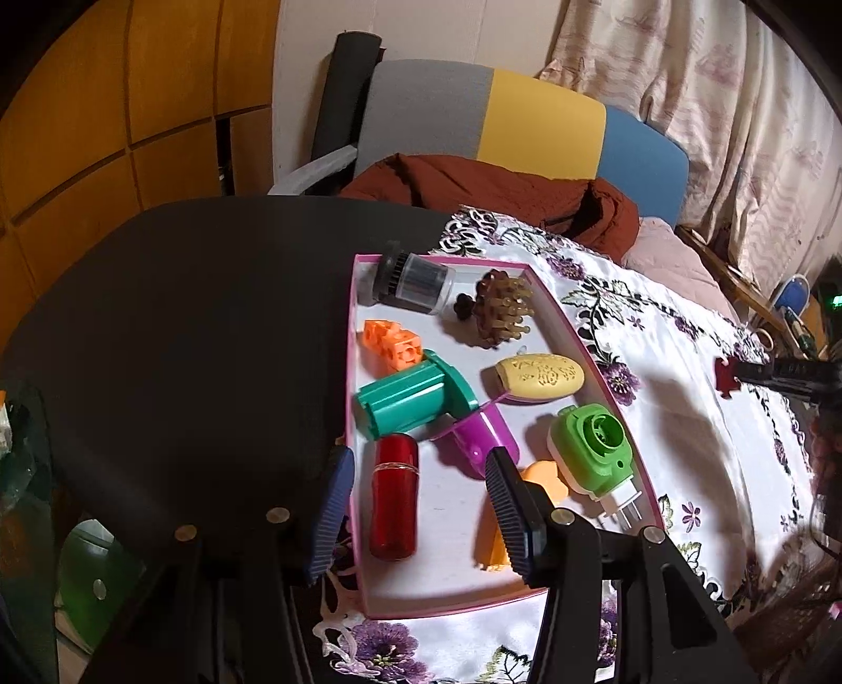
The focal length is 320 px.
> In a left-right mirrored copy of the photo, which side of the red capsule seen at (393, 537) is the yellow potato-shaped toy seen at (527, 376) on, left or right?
left
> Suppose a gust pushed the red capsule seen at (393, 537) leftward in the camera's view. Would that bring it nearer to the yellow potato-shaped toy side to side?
no
